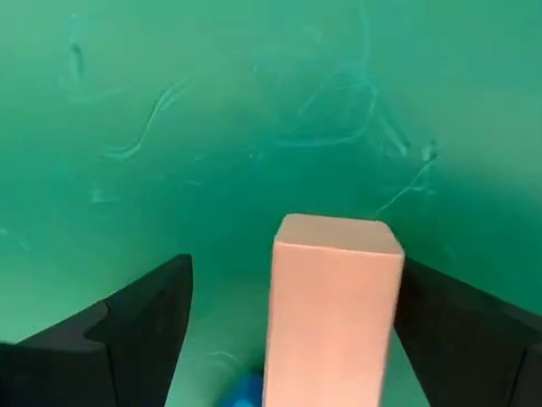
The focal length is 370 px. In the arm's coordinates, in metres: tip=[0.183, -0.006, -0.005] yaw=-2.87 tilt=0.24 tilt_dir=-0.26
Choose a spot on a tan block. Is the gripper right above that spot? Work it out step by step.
Tan block: pixel (338, 256)
Going straight down, the gripper lands at: (285, 265)
Gap right in the picture ≈ 0.014 m
Gap up in the picture ≈ 0.013 m
Picture right, in the arm's axes = (cos(yaw), sin(yaw)) = (cos(-2.87), sin(-2.87)) = (-0.963, -0.268)
Picture up, in the arm's axes = (-sin(yaw), cos(yaw)) = (0.268, -0.963)
Move = gap right × picture right + gap up × picture up = 0.014 × (-0.963, -0.268) + 0.013 × (0.268, -0.963) = (-0.010, -0.016) m
New position = tip + move = (0.183, -0.006) + (-0.010, -0.016) = (0.173, -0.022) m
Distance to move = √((-0.010)² + (-0.016)²) = 0.019 m
Lined up (within 0.02 m)? 0.019 < 0.02, so yes
